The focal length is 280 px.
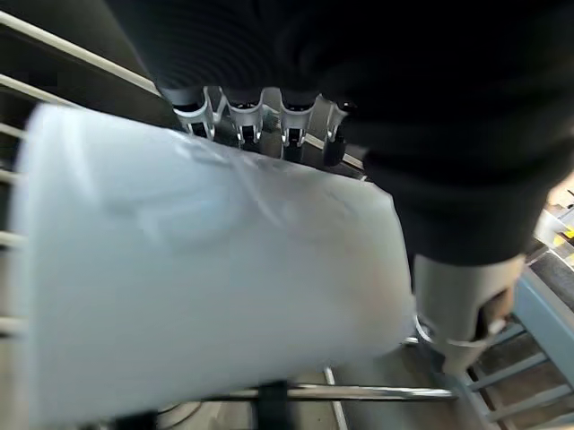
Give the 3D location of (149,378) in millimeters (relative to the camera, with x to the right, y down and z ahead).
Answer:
(-33, 35, 66)

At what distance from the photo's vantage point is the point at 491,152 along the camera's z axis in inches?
1.77

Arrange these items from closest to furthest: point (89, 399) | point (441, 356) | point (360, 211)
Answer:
point (89, 399) → point (441, 356) → point (360, 211)

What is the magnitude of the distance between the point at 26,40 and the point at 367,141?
0.841 ft

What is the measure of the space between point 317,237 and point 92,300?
63 millimetres

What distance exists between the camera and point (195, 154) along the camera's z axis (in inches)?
3.23

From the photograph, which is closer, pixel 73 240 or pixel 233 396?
pixel 73 240

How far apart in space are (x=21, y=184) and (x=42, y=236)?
0.01 metres

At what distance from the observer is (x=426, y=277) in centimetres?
6.9

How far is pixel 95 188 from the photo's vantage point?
7.0 cm

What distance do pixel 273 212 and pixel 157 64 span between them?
48 mm

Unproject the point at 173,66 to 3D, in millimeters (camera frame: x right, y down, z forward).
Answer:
(-28, -39, 66)

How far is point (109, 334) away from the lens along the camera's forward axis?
6.4 cm

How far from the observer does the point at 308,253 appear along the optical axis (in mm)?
90

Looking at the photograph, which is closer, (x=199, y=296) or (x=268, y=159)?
(x=199, y=296)

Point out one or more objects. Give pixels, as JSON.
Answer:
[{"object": "cup", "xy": [197, 269]}]

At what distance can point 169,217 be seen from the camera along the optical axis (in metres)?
0.07

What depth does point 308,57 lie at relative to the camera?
0.168 ft
